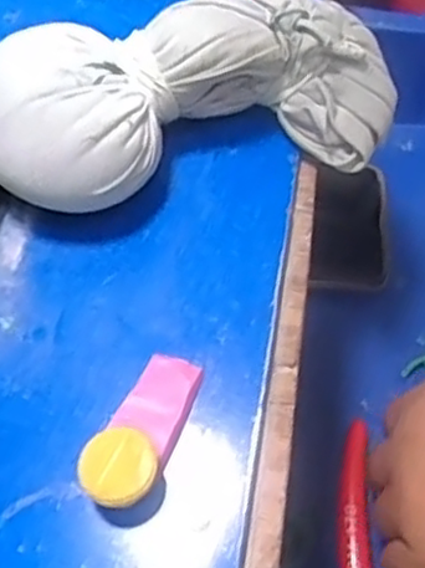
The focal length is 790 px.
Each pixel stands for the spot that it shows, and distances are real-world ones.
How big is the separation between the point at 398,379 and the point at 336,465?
56mm

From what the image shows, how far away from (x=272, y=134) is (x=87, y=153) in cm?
7.1

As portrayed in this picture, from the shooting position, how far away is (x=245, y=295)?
9.77 inches

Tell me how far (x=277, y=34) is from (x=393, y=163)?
0.20 metres

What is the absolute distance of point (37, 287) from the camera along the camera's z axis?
25.5cm

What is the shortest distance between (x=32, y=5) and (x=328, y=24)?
129mm

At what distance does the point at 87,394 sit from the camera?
238 mm

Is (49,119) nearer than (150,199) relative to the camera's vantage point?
Yes

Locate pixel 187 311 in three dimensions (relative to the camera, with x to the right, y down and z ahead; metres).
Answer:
(-0.007, 0.008, 0.248)

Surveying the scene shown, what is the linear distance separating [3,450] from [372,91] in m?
0.16

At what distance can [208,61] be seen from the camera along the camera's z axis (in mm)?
243

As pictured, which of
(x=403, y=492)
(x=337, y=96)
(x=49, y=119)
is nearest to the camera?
(x=49, y=119)

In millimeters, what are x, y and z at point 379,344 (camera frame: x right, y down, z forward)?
(84, 30, 389)

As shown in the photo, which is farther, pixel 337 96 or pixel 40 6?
pixel 40 6

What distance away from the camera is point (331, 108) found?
262mm

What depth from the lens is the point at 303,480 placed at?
13.89 inches

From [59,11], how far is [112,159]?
0.11m

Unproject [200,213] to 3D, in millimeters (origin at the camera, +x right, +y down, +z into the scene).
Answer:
(-3, -24, 265)

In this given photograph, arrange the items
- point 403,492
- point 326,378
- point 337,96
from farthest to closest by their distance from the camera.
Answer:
1. point 326,378
2. point 403,492
3. point 337,96

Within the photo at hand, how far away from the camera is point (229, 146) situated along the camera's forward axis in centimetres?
27.5

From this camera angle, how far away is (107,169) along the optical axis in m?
0.24

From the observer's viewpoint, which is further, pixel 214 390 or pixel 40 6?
pixel 40 6

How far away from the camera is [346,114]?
266mm
